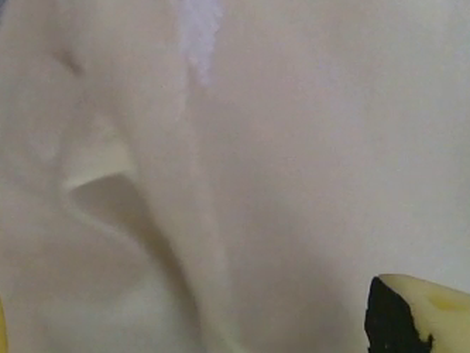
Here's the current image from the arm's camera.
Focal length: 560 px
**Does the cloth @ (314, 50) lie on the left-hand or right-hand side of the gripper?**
right

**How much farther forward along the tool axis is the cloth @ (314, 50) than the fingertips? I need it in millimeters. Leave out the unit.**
71

